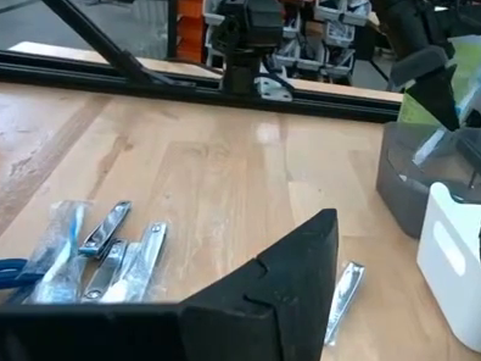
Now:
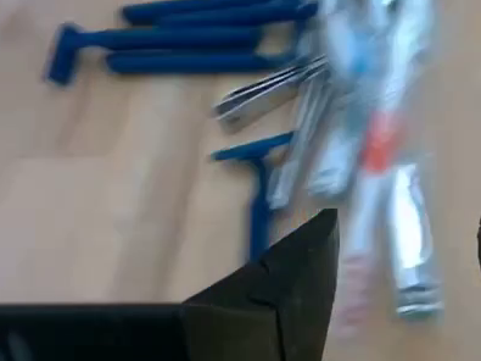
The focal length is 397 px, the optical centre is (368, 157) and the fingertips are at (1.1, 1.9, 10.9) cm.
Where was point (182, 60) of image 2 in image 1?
out of view
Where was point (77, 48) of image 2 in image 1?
out of view
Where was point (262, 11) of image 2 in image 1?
out of view
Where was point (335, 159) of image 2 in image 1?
out of view
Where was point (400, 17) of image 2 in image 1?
[120, 279]
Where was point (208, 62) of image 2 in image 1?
out of view
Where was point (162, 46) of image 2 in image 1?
out of view
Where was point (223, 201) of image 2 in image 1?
out of view
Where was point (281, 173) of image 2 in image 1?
out of view
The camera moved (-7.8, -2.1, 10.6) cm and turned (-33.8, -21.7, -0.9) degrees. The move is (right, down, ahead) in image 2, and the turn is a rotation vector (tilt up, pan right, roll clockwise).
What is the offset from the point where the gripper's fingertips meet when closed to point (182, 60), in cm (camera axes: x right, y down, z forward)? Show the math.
In image 1: out of view, so can't triangulate
Depth: about 21.4 cm
Right of the camera = (x - centre x) * depth / focal length = (182 - 368) * 21.4 / 397 = -10.0 cm
Down from the camera = (y - centre y) * depth / focal length = (60 - 157) * 21.4 / 397 = -5.2 cm
Offset = (right, down, depth) - fingertips = (-10.0, -5.2, 21.4) - (1.1, 1.9, 10.9) = (-11.1, -7.1, 10.5) cm
Between the fingers? no
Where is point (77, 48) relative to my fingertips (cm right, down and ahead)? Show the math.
In image 1: out of view, so can't triangulate
Depth: about 21.8 cm
Right of the camera: about -16.2 cm
Down from the camera: about -6.1 cm
Offset = (right, down, depth) - fingertips = (-16.2, -6.1, 21.8) - (1.1, 1.9, 10.9) = (-17.3, -8.0, 10.9) cm
Between the fingers? no
